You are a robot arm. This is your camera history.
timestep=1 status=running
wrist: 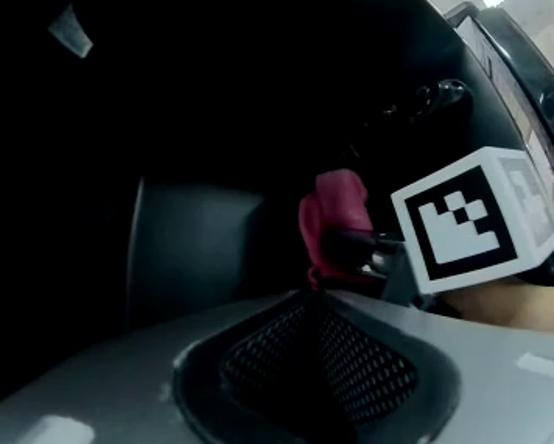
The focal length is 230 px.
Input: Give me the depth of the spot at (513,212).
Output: 0.083 m
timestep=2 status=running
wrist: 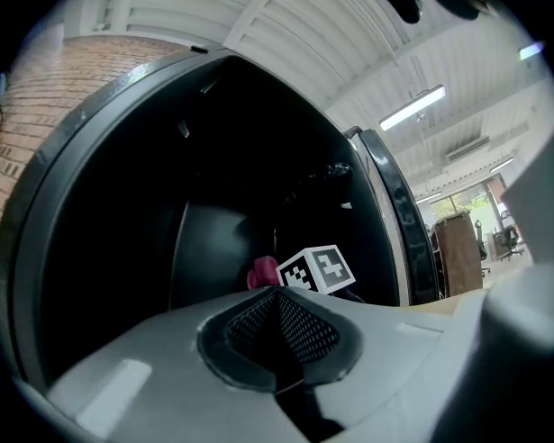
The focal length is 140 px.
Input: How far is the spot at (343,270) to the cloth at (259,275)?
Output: 0.186 m
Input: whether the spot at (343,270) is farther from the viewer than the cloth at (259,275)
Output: no
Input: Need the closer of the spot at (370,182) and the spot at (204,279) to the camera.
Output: the spot at (370,182)
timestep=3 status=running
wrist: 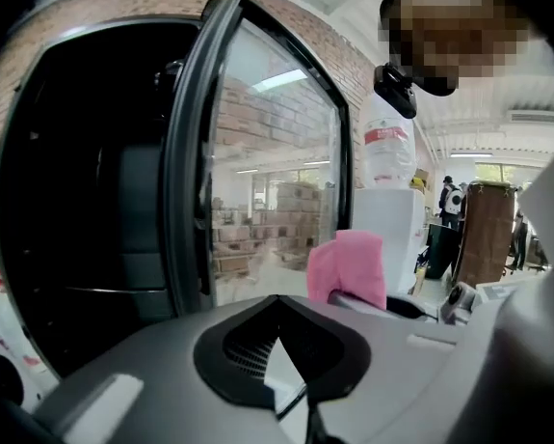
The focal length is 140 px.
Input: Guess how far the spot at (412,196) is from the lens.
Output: 0.398 m
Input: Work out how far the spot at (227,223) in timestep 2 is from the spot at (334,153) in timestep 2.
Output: 0.332 m
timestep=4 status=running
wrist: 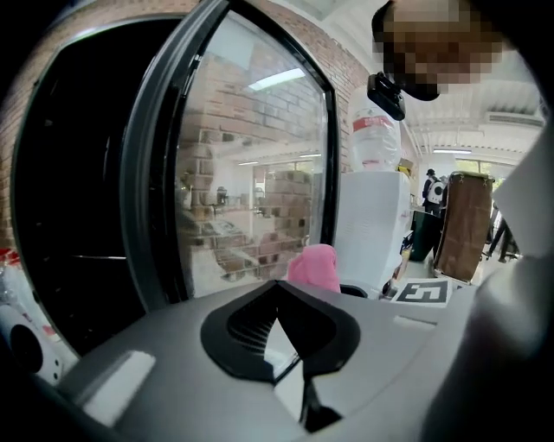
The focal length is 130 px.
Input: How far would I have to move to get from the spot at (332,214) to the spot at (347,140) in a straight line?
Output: 0.818 m
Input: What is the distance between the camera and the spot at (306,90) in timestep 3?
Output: 0.218 m
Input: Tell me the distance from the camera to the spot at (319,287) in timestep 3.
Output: 0.126 m
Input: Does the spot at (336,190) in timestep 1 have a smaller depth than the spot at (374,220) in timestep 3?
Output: yes
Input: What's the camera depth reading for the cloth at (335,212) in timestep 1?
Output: 0.240 m
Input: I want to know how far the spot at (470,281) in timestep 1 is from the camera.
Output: 0.101 m
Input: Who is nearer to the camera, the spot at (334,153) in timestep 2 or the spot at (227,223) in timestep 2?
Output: the spot at (334,153) in timestep 2
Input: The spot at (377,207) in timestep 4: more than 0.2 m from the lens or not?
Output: yes
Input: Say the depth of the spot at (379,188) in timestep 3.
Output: 0.504 m
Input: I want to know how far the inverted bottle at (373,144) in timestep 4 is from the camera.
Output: 0.446 m
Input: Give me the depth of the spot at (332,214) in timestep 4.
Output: 0.311 m
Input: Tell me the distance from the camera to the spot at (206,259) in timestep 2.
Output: 0.307 m
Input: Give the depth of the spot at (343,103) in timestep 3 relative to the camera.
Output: 0.294 m
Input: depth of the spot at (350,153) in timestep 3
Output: 0.319 m
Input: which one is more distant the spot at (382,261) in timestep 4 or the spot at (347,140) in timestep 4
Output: the spot at (347,140) in timestep 4
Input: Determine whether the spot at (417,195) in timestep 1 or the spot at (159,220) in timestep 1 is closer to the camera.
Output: the spot at (417,195) in timestep 1
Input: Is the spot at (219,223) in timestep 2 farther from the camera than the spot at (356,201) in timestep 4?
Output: no
